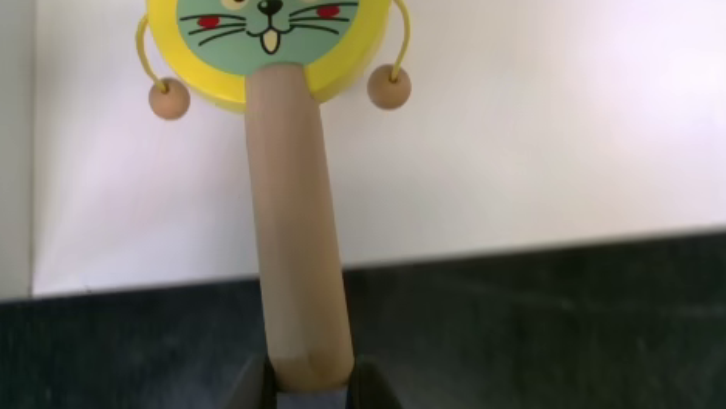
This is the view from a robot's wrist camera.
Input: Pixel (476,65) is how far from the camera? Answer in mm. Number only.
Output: 197
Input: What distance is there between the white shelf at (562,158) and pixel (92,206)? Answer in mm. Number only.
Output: 171
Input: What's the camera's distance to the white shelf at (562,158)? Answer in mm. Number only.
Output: 193
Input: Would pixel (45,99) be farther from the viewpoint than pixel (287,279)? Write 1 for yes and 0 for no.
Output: 1
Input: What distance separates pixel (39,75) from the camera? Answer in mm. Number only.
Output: 180
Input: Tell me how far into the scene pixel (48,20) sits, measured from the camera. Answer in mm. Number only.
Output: 185
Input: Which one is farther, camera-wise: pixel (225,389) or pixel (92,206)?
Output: pixel (225,389)
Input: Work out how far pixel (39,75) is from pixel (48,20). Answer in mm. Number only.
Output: 23
